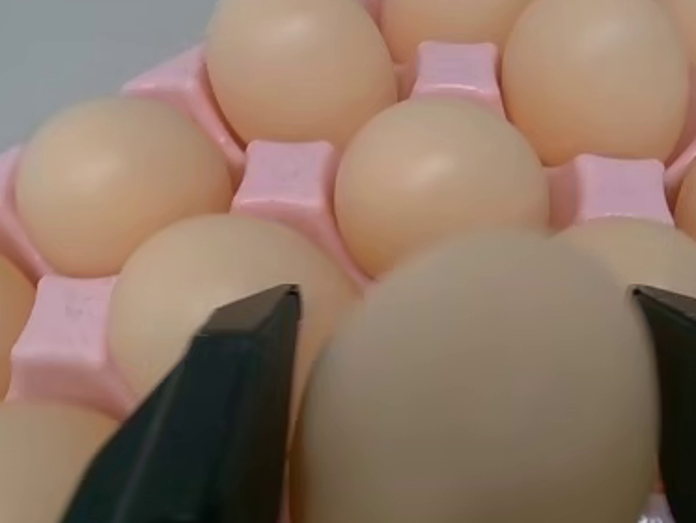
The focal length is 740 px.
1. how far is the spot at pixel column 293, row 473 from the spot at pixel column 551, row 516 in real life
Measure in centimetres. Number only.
3.0
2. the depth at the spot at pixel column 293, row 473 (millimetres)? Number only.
88
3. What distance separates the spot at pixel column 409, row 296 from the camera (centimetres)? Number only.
8.7
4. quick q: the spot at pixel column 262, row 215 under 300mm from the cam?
Yep
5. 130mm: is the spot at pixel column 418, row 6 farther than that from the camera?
Yep
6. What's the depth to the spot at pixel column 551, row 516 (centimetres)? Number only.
7.6
